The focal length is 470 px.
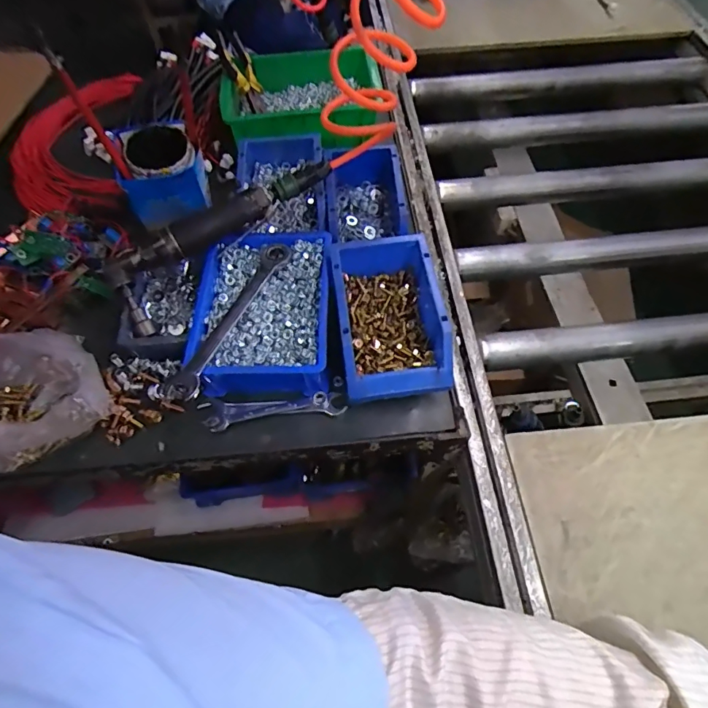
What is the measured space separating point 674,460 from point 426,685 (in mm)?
377

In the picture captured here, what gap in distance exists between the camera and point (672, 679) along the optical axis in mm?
275

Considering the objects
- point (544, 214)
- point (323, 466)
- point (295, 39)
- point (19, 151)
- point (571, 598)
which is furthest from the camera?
point (295, 39)

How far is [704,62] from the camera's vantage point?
35.21 inches

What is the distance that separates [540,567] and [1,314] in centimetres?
67.0

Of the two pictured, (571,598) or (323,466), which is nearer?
(571,598)

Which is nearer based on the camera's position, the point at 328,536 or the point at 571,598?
the point at 571,598

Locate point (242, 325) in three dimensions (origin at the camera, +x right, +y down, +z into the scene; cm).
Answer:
(-12.0, -3.0, 50.6)

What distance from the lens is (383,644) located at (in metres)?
0.26

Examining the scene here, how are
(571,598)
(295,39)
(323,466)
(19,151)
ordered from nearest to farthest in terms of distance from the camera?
(571,598) < (19,151) < (323,466) < (295,39)

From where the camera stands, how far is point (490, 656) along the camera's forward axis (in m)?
0.28

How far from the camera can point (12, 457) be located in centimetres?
46.8

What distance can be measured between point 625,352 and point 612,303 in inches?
23.66

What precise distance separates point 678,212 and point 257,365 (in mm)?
1343

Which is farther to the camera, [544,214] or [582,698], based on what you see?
[544,214]

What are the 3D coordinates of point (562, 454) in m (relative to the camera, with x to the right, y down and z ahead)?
(0.221, 0.106, 0.495)

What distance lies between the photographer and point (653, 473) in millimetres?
479

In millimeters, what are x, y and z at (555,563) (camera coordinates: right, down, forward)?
(191, 198, 443)

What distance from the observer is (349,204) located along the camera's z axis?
0.64 metres

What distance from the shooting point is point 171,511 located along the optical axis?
2.713ft

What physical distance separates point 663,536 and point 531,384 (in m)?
0.58

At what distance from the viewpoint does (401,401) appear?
0.51 m

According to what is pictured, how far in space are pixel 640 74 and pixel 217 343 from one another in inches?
37.88
